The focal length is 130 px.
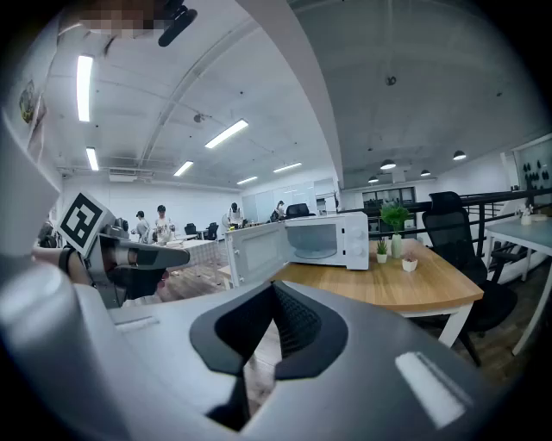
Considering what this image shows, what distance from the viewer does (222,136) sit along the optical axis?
229.5cm

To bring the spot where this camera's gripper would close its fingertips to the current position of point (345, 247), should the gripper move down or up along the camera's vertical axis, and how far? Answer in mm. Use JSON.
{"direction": "down", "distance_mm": 80}

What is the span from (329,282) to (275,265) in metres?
0.273

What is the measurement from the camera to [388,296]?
0.299 meters

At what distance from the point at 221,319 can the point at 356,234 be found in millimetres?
562

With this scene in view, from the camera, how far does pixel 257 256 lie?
54.1 centimetres

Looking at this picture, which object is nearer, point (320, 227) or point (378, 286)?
point (378, 286)

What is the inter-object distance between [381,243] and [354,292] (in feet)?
1.141

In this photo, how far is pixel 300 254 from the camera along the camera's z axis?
0.724 meters

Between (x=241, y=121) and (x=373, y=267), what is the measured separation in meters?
2.683

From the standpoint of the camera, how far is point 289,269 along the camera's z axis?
0.657 meters

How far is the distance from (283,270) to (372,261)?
0.462m

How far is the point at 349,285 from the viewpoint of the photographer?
1.379ft

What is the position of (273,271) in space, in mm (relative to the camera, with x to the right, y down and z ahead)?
(-14, 264, 617)

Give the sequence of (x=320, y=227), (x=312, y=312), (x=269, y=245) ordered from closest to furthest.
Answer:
(x=312, y=312), (x=269, y=245), (x=320, y=227)

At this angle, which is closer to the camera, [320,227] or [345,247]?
[345,247]

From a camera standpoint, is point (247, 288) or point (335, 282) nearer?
point (247, 288)

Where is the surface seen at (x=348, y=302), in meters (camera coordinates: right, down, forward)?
(0.044, 0.051, 0.065)

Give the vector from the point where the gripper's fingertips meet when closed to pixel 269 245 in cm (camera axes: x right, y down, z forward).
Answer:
(-2.7, 7.9, 51.1)

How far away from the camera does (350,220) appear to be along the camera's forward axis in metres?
0.503

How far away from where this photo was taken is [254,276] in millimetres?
501

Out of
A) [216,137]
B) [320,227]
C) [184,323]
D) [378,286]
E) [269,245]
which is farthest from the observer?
[216,137]

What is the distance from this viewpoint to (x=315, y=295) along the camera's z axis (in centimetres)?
7.9

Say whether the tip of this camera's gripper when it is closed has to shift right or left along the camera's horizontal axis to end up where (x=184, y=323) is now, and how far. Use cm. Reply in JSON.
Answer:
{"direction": "left", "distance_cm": 3.7}

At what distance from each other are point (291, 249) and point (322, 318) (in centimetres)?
74.2

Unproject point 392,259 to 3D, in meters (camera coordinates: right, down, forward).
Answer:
(0.580, 0.206, 0.508)

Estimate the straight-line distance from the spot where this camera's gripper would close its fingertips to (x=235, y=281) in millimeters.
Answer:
398
